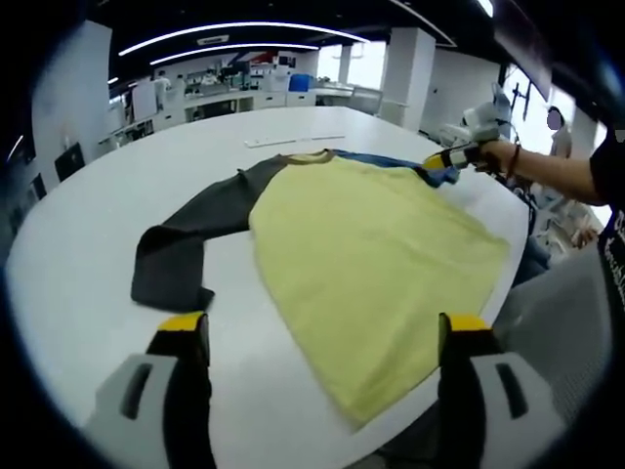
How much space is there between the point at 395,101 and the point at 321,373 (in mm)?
4562

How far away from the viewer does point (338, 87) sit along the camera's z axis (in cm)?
422.8

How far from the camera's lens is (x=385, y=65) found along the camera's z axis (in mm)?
3598

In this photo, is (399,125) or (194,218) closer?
(194,218)

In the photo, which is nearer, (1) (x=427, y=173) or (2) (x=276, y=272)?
(2) (x=276, y=272)

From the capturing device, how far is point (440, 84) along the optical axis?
318.9 centimetres

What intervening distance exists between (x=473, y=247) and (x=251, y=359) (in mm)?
327

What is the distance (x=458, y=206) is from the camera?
0.352m

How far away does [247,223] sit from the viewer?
257 millimetres

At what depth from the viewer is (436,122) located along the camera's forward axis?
3.736 metres

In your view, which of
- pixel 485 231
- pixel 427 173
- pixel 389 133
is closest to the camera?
pixel 485 231

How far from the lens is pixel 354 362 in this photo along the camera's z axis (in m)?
0.146

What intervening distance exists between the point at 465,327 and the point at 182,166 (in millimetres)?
543

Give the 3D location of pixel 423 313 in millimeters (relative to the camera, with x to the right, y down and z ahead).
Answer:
(104, 82, 182)

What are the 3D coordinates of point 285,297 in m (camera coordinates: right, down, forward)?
(-0.034, 0.061, 0.189)

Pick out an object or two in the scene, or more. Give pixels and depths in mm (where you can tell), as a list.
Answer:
- dark grey sleeve (186, 245): 215 mm
- white table (78, 245)
- blue sleeve (391, 159): 465 mm
- pale strip (293, 141): 526 mm

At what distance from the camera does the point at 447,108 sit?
3352 mm

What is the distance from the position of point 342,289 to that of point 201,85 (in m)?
5.489
